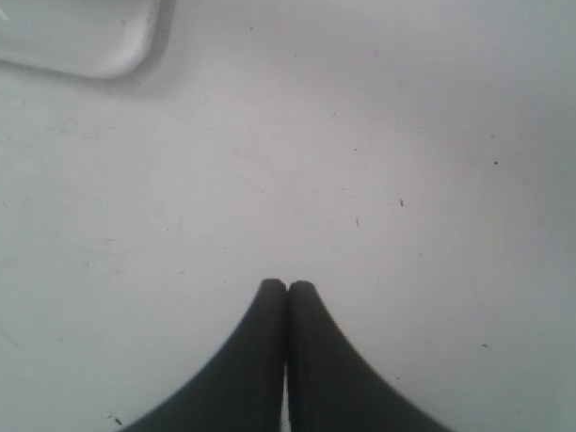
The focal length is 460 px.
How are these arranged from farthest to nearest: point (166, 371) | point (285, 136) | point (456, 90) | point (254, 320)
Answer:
point (456, 90), point (285, 136), point (166, 371), point (254, 320)

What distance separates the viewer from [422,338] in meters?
0.321

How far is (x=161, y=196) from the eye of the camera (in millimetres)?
296

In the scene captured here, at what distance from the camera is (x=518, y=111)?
0.347m

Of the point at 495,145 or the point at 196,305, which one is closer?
the point at 196,305

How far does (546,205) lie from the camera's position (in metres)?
0.346

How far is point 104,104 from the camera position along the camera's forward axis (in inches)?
11.56

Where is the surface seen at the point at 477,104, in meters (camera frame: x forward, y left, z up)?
(0.341, -0.140, 0.082)

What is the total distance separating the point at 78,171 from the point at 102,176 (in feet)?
0.046

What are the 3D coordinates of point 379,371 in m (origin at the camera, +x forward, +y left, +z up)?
(0.314, -0.061, -0.103)

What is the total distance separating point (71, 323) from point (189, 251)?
0.262ft

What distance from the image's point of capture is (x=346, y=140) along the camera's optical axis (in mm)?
321

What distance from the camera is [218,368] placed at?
0.257ft

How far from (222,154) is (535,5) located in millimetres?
269

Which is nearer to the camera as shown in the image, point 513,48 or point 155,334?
point 155,334

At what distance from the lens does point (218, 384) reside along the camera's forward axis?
0.240 ft

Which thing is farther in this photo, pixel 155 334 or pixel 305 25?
pixel 305 25

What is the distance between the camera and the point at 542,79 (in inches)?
13.89

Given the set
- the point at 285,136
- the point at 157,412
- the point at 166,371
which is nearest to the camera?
the point at 157,412

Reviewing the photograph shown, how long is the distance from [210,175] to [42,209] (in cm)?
10.2

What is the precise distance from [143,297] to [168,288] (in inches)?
0.61

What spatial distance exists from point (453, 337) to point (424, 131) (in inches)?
5.72

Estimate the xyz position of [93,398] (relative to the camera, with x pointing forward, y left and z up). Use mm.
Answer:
(281, 115, -107)
